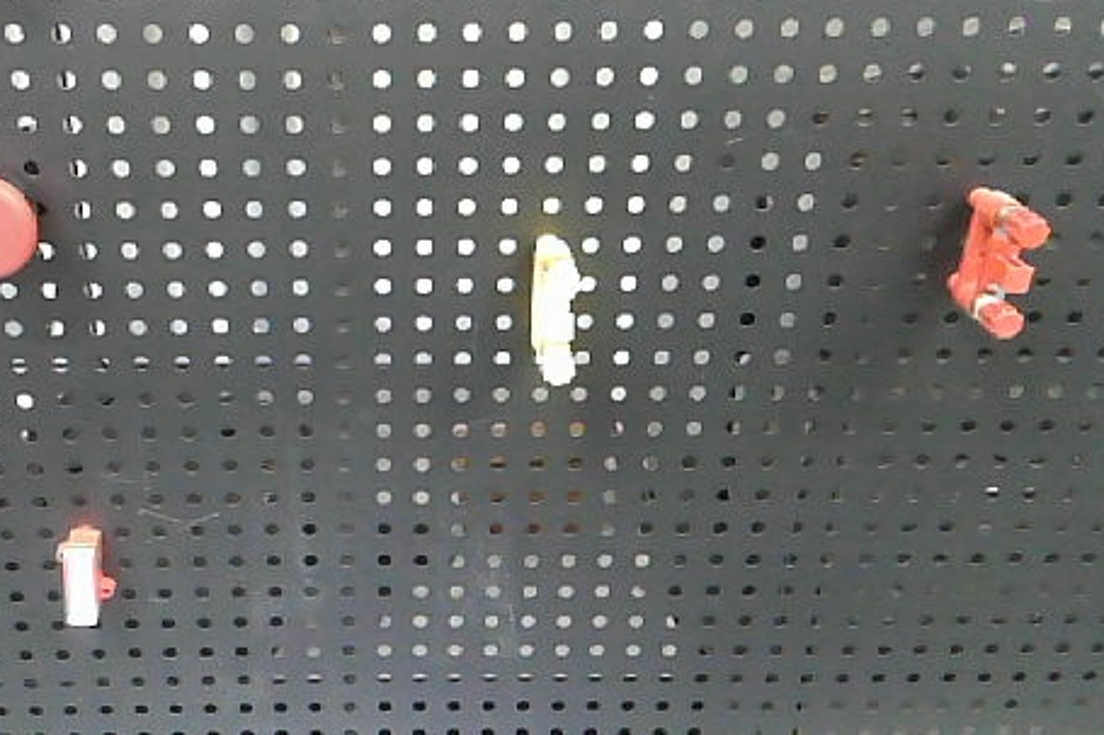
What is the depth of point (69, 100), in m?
0.42
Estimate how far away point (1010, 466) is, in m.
0.50
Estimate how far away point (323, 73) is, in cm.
42.1
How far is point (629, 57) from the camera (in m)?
0.42
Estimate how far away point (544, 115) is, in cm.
42.7
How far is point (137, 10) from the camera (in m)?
0.41
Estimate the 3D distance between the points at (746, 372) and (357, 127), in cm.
18.1
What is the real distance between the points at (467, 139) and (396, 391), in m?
0.10
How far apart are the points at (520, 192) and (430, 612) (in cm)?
19.1
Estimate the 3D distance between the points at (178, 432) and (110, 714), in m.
0.15
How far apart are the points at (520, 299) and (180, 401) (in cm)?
14.0
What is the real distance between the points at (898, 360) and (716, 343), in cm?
7.6
